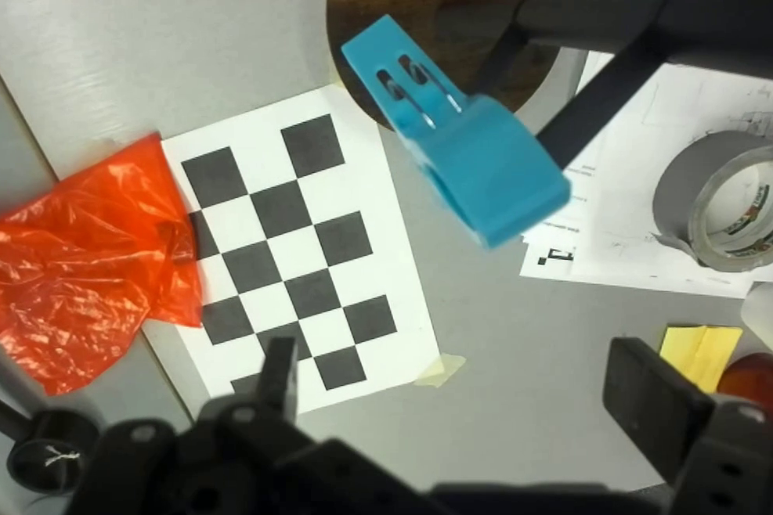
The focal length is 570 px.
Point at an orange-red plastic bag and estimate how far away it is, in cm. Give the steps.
Position in the image: (59, 272)
Edges: (36, 200), (111, 364)
Size in pixels = sqrt((111 - 36)^2 + (364 - 200)^2) = 180 px
True size ≈ 14.7 cm
Depth = focal length * true size / size in pixels = 570 * 14.7 / 180 = 46.5 cm
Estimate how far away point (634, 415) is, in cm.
14.5
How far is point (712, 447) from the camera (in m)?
0.097
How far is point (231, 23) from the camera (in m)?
0.401
